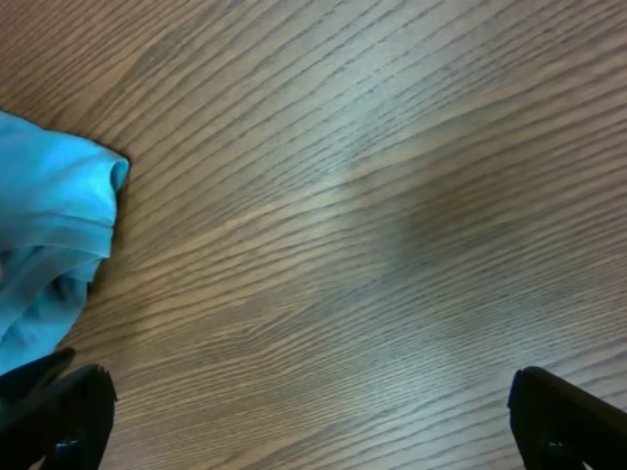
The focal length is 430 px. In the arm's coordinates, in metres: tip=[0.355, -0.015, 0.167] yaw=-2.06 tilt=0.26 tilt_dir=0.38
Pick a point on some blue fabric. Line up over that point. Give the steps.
Blue fabric: at (5, 178)
Spot straight below the gripper: (368, 217)
Gap right in the image ≈ -0.239 m
Gap up in the image ≈ 0.021 m
Image right, in the arm's axes = (cos(yaw), sin(yaw)) = (cos(-2.06), sin(-2.06)) = (-0.470, -0.883)
Image up, in the arm's axes = (-sin(yaw), cos(yaw)) = (0.883, -0.470)
Move = gap right * image right + gap up * image up = -0.239 * (-0.470, -0.883) + 0.021 * (0.883, -0.470) = (0.131, 0.201) m
Target = tip + move = (0.355, -0.015) + (0.131, 0.201) = (0.486, 0.186) m
Length of the move = sqrt(0.131^2 + 0.201^2) = 0.240 m
Lined up already (within 0.02 m)? 0.240 >= 0.02, so no
